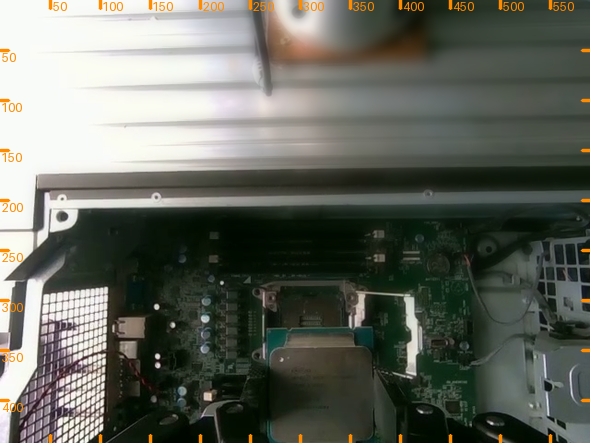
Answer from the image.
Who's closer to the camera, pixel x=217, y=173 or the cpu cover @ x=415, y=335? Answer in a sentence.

Pixel x=217, y=173 sits closer.

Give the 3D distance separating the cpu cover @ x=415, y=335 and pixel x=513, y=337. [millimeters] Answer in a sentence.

The distance is about 132 mm.

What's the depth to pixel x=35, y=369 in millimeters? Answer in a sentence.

Pixel x=35, y=369 sits about 194 mm away.

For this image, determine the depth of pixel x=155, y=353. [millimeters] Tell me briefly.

Somewhere near 319 mm.

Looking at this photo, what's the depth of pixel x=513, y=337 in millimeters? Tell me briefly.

Estimated at 331 mm.

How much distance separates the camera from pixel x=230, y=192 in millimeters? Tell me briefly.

About 179 mm from the camera.

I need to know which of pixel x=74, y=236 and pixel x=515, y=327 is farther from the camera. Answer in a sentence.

The more distant is pixel x=515, y=327.

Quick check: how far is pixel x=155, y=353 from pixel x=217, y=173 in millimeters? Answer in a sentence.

They're about 211 mm apart.

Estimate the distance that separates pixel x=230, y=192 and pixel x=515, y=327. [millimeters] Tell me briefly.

Roughly 303 mm.

